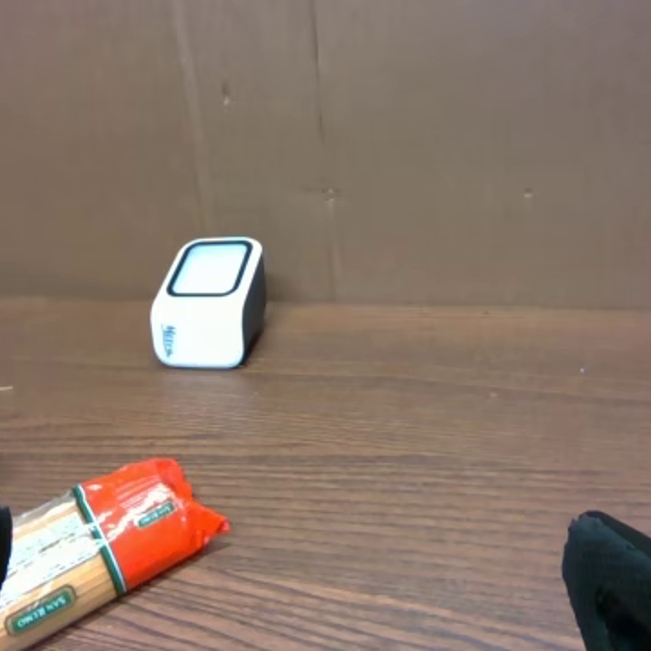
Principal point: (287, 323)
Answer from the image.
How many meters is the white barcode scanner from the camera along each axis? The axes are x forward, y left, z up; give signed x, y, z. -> (0.538, 0.070, 0.023)
